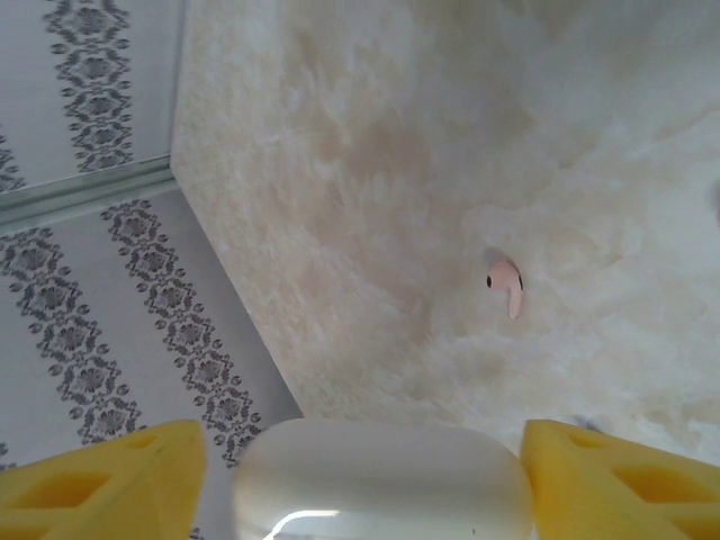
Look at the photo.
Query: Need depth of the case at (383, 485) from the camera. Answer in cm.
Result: roughly 7.5 cm
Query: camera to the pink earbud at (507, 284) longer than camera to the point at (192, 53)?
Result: no
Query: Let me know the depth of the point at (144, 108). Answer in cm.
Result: roughly 55.0 cm
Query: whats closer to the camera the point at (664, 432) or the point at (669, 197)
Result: the point at (669, 197)
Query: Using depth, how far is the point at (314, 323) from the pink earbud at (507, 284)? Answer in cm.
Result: roughly 25.8 cm
